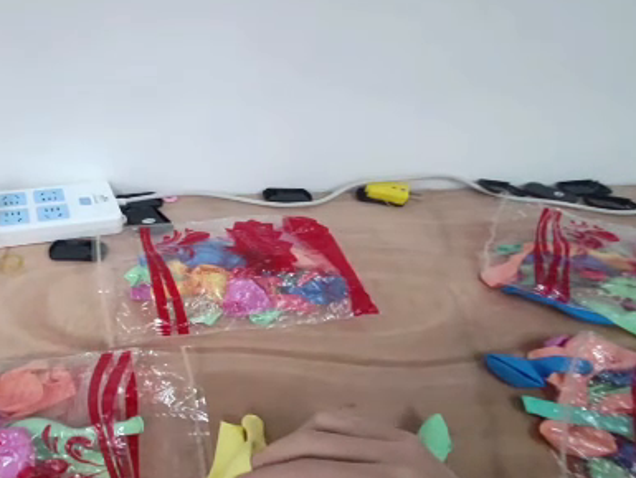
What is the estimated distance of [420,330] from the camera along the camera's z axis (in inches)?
20.47

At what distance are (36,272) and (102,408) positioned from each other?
0.773 ft

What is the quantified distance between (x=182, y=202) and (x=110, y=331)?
0.813ft

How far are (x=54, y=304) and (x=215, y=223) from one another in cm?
18.8

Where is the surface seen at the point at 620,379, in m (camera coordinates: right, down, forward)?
(0.208, 0.136, 0.480)

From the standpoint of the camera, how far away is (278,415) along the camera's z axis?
16.19 inches

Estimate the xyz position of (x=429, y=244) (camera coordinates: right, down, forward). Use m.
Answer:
(0.110, 0.008, 0.637)

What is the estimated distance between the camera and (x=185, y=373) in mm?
385

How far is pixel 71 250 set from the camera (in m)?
0.488

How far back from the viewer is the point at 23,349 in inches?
15.34

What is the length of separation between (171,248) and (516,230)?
0.372 metres

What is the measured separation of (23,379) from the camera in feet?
1.127

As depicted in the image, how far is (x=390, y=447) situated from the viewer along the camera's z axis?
31.1 centimetres

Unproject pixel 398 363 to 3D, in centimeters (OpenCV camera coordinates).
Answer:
(5.9, 13.7, 48.4)

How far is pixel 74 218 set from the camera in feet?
1.638

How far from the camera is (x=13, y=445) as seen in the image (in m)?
0.293
